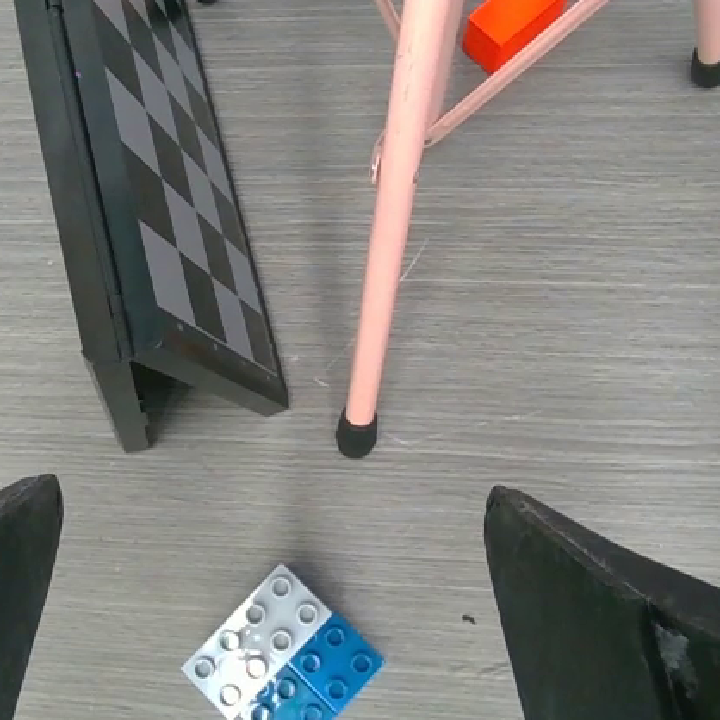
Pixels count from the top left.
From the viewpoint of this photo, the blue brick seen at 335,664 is 33.5 centimeters away.
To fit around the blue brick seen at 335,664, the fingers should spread 3.2 centimeters.
